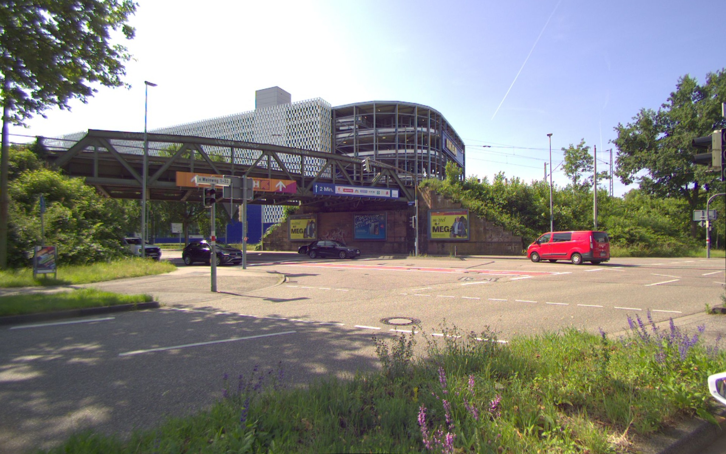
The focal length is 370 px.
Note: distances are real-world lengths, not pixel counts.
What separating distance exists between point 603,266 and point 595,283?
25.9 feet

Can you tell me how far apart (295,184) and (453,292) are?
2337 centimetres

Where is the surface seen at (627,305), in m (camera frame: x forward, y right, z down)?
(8.33, 5.84, 1.63)

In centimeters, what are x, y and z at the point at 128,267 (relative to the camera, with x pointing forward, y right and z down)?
(1494, -954, 147)

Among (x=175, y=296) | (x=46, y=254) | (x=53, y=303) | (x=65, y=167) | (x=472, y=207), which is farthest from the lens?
(x=472, y=207)

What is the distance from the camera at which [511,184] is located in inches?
1402

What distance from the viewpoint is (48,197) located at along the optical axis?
19973mm

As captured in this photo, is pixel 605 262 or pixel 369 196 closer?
pixel 605 262

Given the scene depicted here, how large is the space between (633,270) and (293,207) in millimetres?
33650

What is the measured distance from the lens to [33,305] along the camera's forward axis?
7654 millimetres

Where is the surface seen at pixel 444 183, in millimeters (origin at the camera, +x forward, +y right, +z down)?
(37214, 7820, -4468)

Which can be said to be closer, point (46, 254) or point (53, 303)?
point (53, 303)

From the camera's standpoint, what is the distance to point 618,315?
709cm

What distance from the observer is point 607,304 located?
830 cm

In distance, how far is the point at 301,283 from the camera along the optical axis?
12833mm

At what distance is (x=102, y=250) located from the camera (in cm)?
1853

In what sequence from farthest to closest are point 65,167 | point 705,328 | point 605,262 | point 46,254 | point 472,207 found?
1. point 472,207
2. point 65,167
3. point 605,262
4. point 46,254
5. point 705,328

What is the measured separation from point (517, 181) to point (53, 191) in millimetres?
38344

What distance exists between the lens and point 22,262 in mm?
15627

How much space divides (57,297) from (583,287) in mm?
13816

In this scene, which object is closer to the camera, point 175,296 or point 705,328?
point 705,328

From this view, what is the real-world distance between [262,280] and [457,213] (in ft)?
81.1

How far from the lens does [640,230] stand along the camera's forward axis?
33.3 metres
